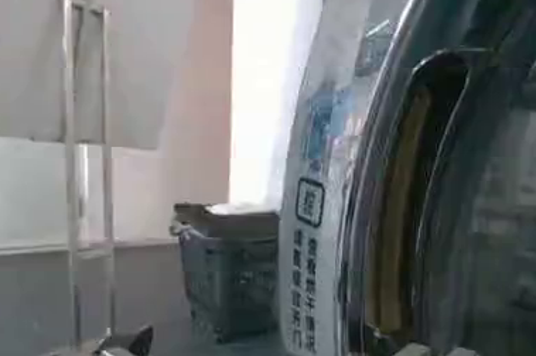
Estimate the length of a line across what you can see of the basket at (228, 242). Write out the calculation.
Physical span ~ 43.0 cm
Opposite edges: (224, 215), (224, 342)
Span in the image = 342 - 215 = 127 px
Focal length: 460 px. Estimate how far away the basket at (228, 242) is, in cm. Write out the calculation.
Depth = focal length * physical span / span in the image = 460 * 43.0 / 127 = 155.7 cm
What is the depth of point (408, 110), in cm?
18.0
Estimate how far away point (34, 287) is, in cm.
215.4
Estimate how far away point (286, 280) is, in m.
0.237
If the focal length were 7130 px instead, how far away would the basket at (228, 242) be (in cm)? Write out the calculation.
Depth = focal length * physical span / span in the image = 7130 * 43.0 / 127 = 2414.1 cm
